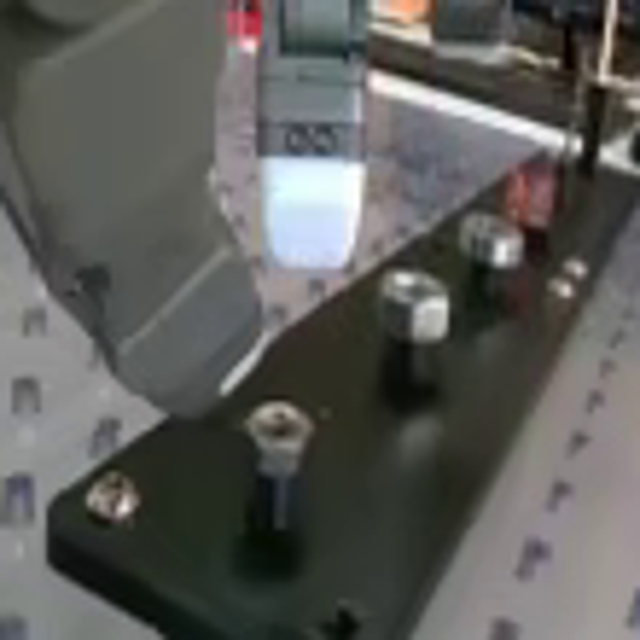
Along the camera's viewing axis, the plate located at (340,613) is 0.149 m out.
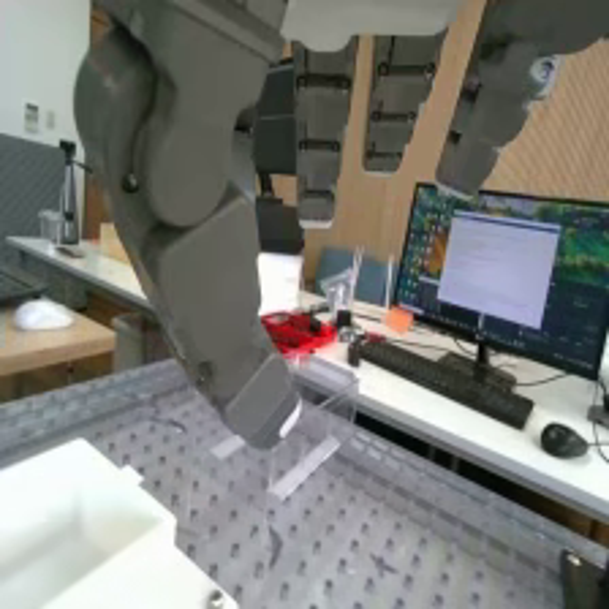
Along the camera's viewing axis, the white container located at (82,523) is 0.258 m out.
